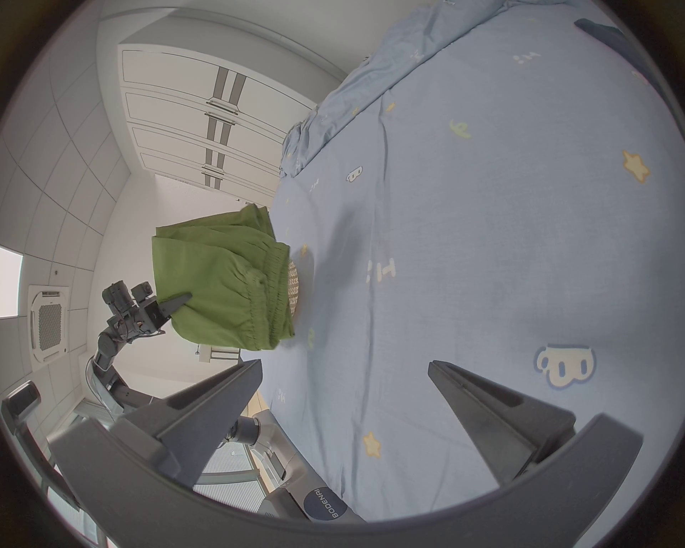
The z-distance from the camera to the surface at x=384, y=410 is 19.3 centimetres.
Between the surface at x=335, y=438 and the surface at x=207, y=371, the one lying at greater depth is the surface at x=207, y=371.
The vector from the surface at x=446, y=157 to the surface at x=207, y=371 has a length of 372.4 centimetres.
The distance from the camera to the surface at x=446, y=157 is 20.1 centimetres.
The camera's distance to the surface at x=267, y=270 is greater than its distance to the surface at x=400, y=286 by 7.2 centimetres.
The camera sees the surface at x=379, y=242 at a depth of 27.1 centimetres.
